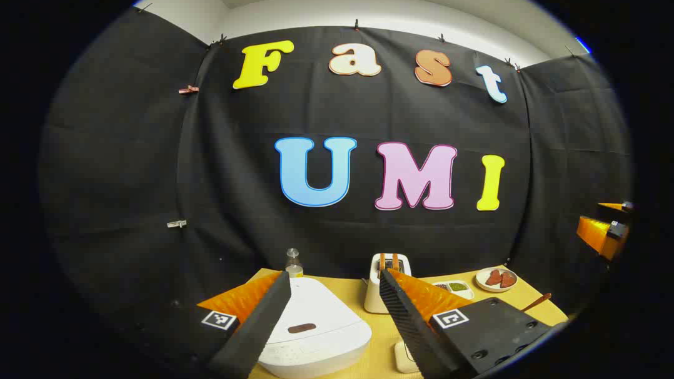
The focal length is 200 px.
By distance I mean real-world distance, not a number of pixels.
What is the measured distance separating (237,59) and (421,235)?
1.333m

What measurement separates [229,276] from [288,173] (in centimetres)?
70.1

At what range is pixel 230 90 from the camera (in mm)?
755

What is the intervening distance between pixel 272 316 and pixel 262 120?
0.844m

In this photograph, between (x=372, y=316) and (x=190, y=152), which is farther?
(x=190, y=152)

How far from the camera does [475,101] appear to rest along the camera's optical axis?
718 millimetres

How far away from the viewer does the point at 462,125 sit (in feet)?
2.414

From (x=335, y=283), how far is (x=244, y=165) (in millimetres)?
684

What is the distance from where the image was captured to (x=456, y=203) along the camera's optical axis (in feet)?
2.494

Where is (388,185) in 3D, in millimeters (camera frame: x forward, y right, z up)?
(777, 205, 18)

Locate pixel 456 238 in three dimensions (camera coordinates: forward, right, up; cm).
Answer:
(76.7, 54.1, -25.6)

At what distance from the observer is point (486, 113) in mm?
715

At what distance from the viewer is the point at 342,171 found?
78.2 cm

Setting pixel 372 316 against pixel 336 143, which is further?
pixel 336 143

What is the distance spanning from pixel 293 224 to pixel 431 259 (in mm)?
630

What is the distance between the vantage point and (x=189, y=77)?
67.1 cm

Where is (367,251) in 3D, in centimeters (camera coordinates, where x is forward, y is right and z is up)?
(79.9, 13.1, -29.9)

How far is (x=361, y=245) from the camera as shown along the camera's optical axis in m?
0.798

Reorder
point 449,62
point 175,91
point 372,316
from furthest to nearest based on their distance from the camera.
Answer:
point 449,62 > point 175,91 > point 372,316

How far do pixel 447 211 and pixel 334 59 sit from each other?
926 millimetres

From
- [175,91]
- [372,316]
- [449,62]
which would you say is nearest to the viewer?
[372,316]

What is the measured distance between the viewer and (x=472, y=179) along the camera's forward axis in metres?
0.746

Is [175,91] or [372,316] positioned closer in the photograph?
[372,316]
